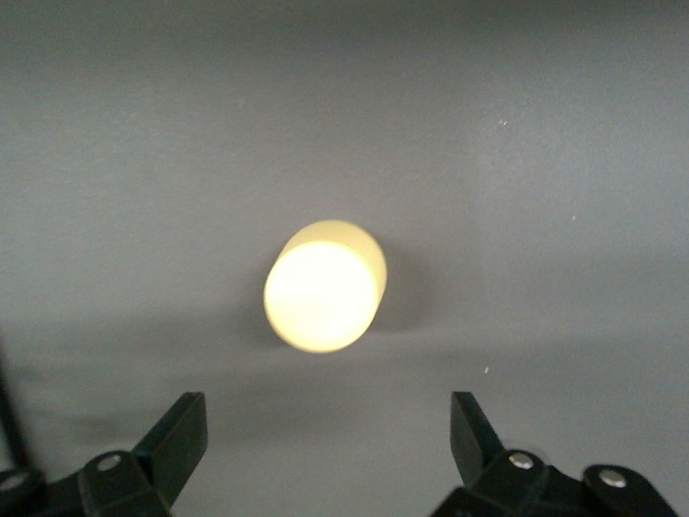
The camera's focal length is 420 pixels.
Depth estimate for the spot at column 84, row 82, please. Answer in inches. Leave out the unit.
10.8
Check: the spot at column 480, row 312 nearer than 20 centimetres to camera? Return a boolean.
False
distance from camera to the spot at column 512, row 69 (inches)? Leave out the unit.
10.8
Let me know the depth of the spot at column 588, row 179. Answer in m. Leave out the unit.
0.282
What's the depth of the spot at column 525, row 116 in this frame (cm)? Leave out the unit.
27.7
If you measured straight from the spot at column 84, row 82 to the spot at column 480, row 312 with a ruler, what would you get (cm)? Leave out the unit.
31.1
